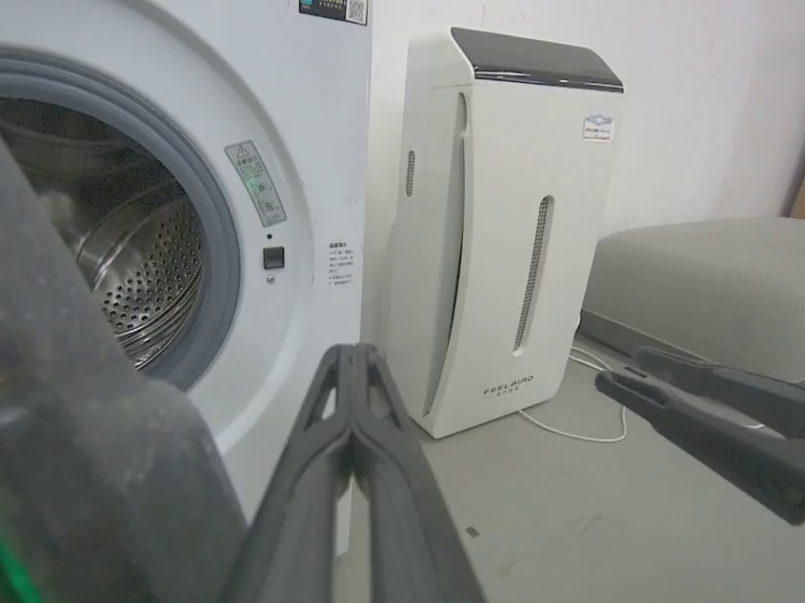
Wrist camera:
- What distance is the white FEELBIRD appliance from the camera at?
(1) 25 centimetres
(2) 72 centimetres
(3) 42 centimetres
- (2) 72 centimetres
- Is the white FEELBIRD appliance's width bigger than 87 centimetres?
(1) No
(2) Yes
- (1) No
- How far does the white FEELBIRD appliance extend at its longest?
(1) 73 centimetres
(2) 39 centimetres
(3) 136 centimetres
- (1) 73 centimetres
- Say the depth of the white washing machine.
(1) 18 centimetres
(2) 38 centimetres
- (2) 38 centimetres
